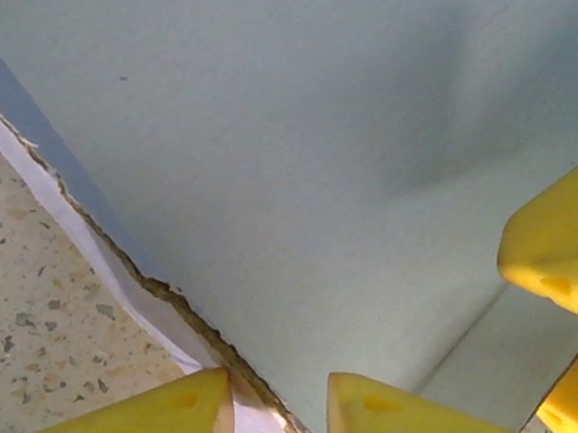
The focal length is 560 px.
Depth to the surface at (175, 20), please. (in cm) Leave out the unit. 11.9
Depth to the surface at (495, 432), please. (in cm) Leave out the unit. 7.1
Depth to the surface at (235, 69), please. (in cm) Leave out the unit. 12.4
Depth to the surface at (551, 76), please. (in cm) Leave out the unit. 16.9
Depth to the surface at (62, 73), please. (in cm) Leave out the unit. 10.7
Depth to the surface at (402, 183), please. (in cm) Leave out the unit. 14.2
